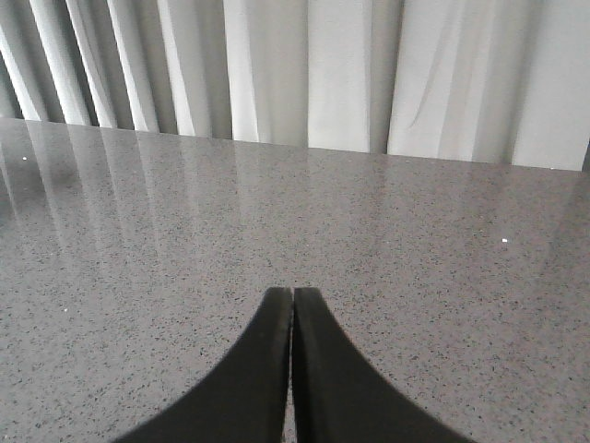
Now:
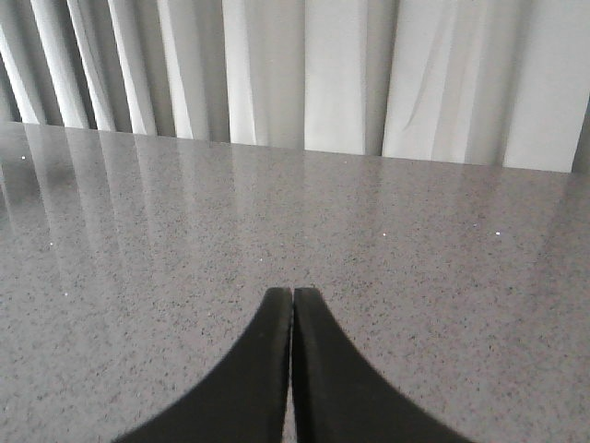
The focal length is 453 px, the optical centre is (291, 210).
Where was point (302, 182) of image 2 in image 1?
[305, 183]
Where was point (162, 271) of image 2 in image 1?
[162, 284]
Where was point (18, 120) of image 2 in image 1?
[20, 117]
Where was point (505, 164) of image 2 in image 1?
[514, 162]
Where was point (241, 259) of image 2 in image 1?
[241, 271]
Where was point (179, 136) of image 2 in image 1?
[181, 133]
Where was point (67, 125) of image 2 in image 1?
[69, 123]
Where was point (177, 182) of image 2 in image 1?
[178, 184]
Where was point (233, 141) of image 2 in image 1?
[236, 138]
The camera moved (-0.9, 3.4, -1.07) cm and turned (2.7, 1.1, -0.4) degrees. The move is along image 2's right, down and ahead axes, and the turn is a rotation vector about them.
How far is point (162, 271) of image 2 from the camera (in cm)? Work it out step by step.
Same point in image 1: (162, 284)
Lens distortion: small
Without the rotation = (162, 284) rotated by (-2.7, -1.1, 0.4) degrees = (151, 306)
Disparity in y = 306 - 271 = 35 px
Pixels from centre = 306 - 210 = 96 px
Depth = (focal length * move down - pixels from centre * move ahead) / disparity = (453 * 3.4 - 96 * (-1.07)) / 35 = (1540.2 - (-102.72)) / 35 = 1642.92 / 35 = 46.9 cm
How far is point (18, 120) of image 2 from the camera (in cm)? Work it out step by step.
Same point in image 1: (20, 117)
Lens distortion: small
Without the rotation = (20, 117) rotated by (-2.7, -1.1, 0.4) degrees = (11, 136)
Disparity in y = 136 - 120 = 16 px
Pixels from centre = 136 - 210 = -74 px
Depth = (focal length * move down - pixels from centre * move ahead) / disparity = (453 * 3.4 - (-74) * (-1.07)) / 16 = (1540.2 - 79.18) / 16 = 1461.02 / 16 = 91.3 cm
